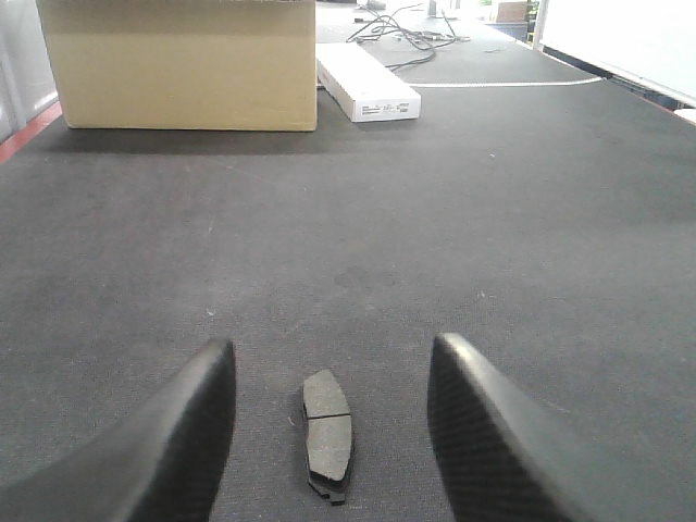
**Give me the direct distance from the spot at <252, 131> to the spot at <183, 442>. I need it in millimetres. Roughly is fine. Tell me briefly.**
About 966 mm apart.

**Say the depth of the spot at <467, 460>. I need it in millimetres. Roughly is fine. Tell me briefly.**
Estimated at 98 mm.

**Roughly how far is the spot at <588, 78> from the spot at <282, 208> in the actual scene? I need it in millimetres. Roughly is fine. Tell me briefly.**
Best guess: 1040 mm.

**Quick sanity check: the spot at <588, 78> more than 900 mm out from the camera? Yes or no?**
yes

**Estimate how far the spot at <492, 201> lies from the spot at <467, 460> in the physical scene. I need it in millimetres. Roughly is fine. Tell me briefly.**
Roughly 695 mm.

**Checking: how far is the spot at <282, 208> from my camera right now? I need it in millimetres. Roughly is fine. Tell me briefly.**
Looks like 731 mm.

